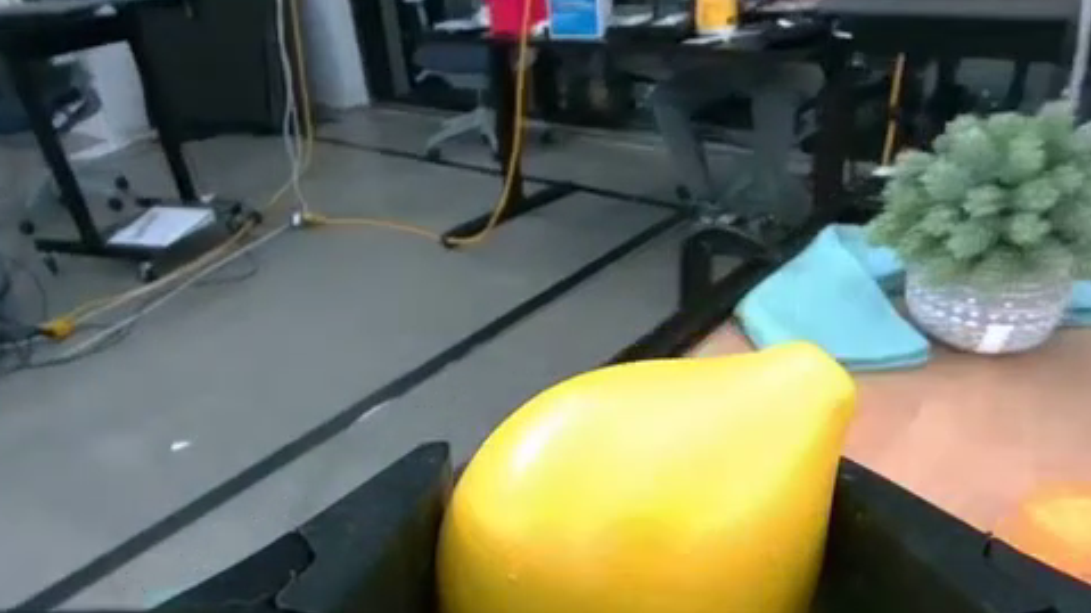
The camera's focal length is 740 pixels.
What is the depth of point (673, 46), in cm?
190.0
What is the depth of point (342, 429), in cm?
188.6
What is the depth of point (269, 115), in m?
4.22
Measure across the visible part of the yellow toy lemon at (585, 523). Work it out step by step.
Actual size ≈ 4.2 cm
Edge pixels: (454, 496), (817, 572)
Apparent size = √((817 - 454)² + (572 - 496)²) = 371 px
